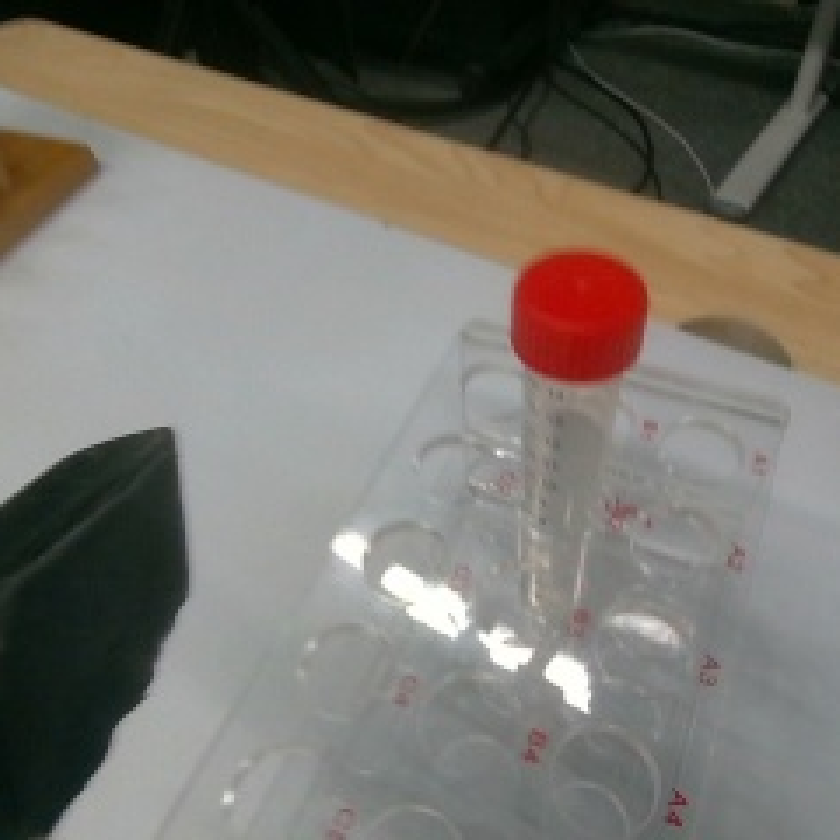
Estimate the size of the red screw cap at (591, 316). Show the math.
Real span ≈ 2.0 cm
Opposite edges: (512, 316), (645, 316)
Span in the image = 645 − 512 = 133 px
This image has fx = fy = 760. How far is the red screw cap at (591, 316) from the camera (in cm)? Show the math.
Depth = focal length × real span ÷ span in the image = 760 × 2.0 ÷ 133 = 11.4 cm
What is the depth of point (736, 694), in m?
0.201
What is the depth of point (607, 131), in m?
1.512
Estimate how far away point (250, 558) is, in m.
0.234
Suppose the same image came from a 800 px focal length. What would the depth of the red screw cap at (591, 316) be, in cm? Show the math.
Depth = focal length × real span ÷ span in the image = 800 × 2.0 ÷ 133 = 12.0 cm
